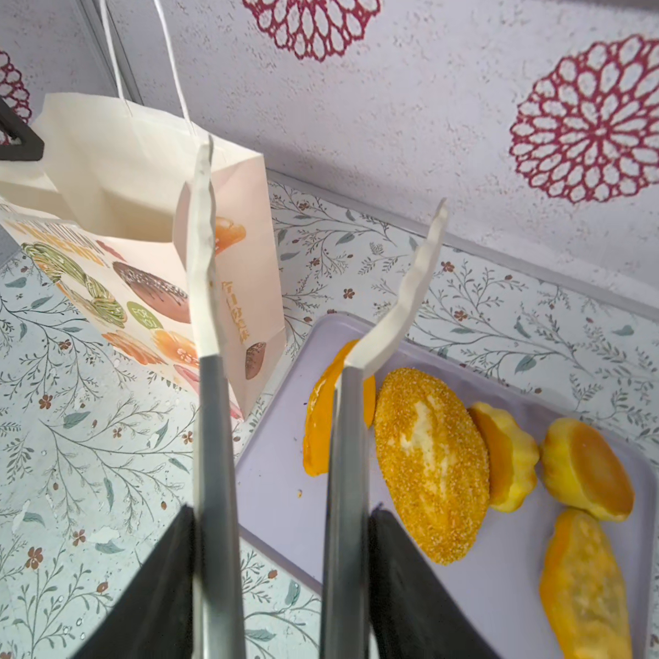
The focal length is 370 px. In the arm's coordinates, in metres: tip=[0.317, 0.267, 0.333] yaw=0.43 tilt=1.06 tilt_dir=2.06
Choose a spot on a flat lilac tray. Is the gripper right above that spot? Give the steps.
Flat lilac tray: at (505, 570)
Where the gripper would land: (321, 569)
Gap right in the image ~ 0.171 m
Gap up in the image ~ -0.003 m
Image right, in the arm's axes = (cos(yaw), sin(yaw)) = (cos(0.43), sin(0.43)) = (0.909, 0.417)
Image up, in the arm's axes = (-sin(yaw), cos(yaw)) = (-0.417, 0.909)
Move = gap right * image right + gap up * image up = 0.171 * (0.909, 0.417) + (-0.003) * (-0.417, 0.909) = (0.157, 0.069) m
New position = tip + move = (0.317, 0.267) + (0.157, 0.069) = (0.474, 0.336) m
Distance to move = sqrt(0.157**2 + 0.069**2) = 0.171 m
Lined up (within 0.02 m)? 0.171 >= 0.02, so no
